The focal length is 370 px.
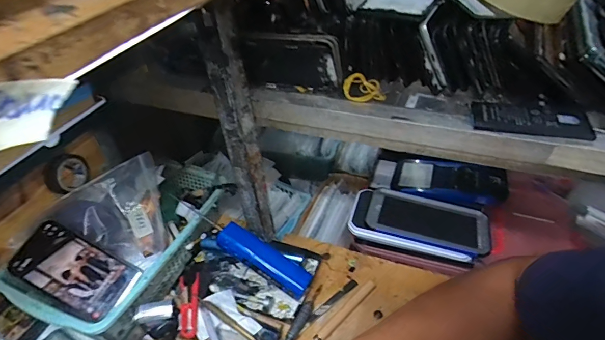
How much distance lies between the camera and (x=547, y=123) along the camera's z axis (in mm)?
337

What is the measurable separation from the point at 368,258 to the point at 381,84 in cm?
24.2

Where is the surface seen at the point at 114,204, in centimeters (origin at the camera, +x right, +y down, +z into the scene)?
(-25.1, 4.6, 49.8)

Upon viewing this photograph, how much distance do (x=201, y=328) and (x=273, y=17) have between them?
0.381 m

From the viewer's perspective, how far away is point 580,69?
1.114ft

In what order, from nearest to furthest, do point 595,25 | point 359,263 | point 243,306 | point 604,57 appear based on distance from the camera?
point 604,57 < point 595,25 < point 243,306 < point 359,263

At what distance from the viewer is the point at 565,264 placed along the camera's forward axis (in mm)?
317

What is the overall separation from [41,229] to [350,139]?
388 mm

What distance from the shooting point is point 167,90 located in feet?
1.699

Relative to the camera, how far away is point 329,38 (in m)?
0.378

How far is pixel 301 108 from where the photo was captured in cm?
41.2

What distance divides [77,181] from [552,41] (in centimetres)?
60.8

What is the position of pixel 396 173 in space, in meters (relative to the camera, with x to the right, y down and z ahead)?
(0.164, 0.007, 0.648)

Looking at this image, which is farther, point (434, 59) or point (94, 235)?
point (94, 235)

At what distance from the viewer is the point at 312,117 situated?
415 millimetres

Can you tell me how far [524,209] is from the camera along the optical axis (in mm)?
580

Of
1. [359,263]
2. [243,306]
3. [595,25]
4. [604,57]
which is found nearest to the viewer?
[604,57]

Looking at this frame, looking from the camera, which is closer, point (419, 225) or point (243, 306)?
point (243, 306)

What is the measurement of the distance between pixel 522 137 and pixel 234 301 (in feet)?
1.214

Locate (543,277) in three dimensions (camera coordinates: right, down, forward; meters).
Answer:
(0.214, 0.095, 0.330)

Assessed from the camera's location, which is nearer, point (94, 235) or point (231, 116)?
point (231, 116)

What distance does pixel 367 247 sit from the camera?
57.7 centimetres

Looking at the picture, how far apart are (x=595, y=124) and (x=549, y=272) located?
0.451ft
